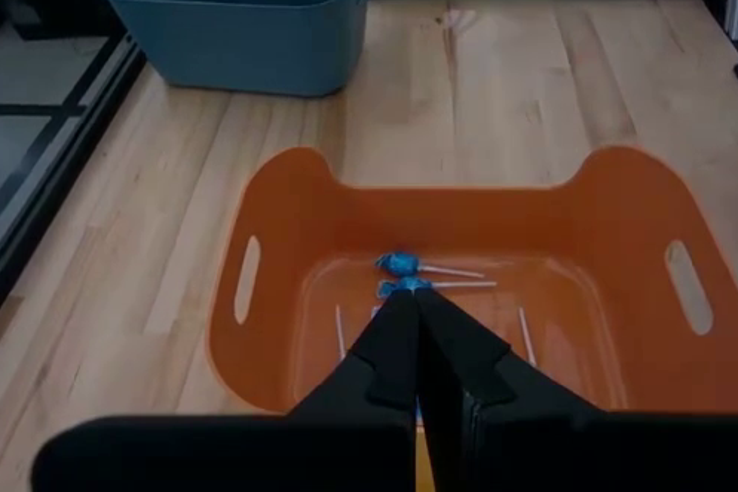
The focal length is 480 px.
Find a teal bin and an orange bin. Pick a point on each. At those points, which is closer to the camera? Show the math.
Teal bin: at (242, 26), depth ≈ 47.7 cm
Orange bin: at (594, 248), depth ≈ 36.8 cm
Compare the depths: 36.8 < 47.7
Closer to the camera: orange bin
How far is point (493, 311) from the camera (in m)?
0.377
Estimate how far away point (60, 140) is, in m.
1.798
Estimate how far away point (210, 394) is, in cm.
34.9
